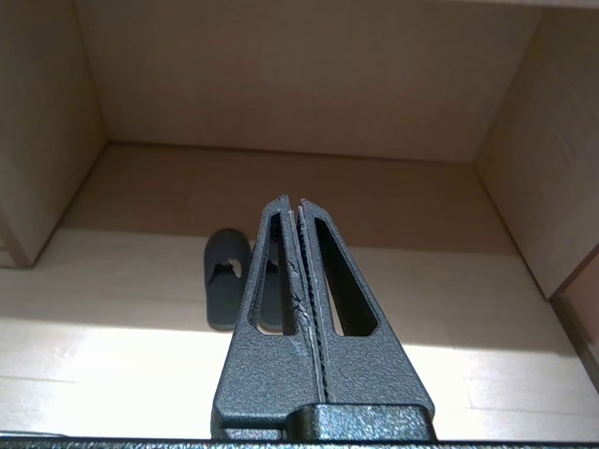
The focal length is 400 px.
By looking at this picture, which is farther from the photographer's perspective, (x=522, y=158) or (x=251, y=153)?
(x=251, y=153)

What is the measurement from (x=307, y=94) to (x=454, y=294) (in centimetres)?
65.0

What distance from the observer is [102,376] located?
2.346 ft

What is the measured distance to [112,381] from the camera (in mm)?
712

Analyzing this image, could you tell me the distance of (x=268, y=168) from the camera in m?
1.198

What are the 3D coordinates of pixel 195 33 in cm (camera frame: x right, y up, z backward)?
(-27.1, 49.6, -102.4)

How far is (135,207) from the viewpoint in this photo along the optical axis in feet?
3.378

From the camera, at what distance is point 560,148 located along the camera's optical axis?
3.065 ft

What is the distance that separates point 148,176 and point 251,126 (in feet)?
1.114

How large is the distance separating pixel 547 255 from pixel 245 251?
26.74 inches

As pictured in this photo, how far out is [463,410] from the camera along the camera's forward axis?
0.751 metres

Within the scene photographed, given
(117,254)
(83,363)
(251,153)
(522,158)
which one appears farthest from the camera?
(251,153)

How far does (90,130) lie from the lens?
110.3cm

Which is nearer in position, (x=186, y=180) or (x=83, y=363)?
(x=83, y=363)

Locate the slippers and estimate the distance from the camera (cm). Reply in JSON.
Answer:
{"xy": [226, 281], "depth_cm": 87.4}

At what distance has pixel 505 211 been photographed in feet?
3.670

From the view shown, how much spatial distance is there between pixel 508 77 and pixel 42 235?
1251 millimetres

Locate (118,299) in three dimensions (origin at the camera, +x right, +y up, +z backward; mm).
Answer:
(-389, -161, -835)
